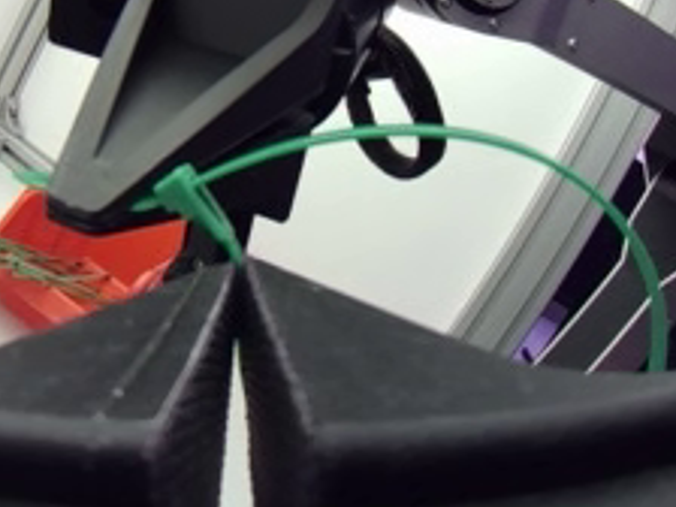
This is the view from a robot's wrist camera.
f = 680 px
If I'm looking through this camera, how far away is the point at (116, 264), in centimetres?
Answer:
77.3 centimetres
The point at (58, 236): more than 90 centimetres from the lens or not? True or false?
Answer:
false
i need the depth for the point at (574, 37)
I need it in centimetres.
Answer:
30.9 centimetres
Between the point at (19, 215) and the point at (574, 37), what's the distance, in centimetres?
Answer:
49.4 centimetres
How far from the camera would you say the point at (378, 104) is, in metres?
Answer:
0.800 metres
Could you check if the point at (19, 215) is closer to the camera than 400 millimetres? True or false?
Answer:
false
